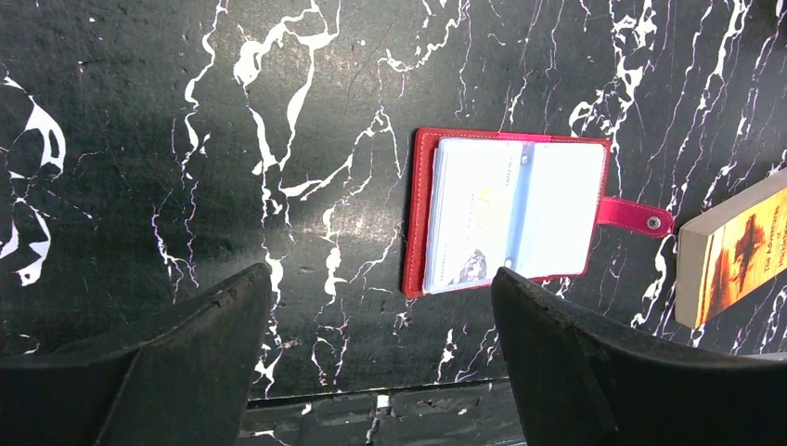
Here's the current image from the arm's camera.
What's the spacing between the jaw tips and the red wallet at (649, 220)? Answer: Straight-line range from the fingertips to the red wallet at (649, 220): 23.9 centimeters.
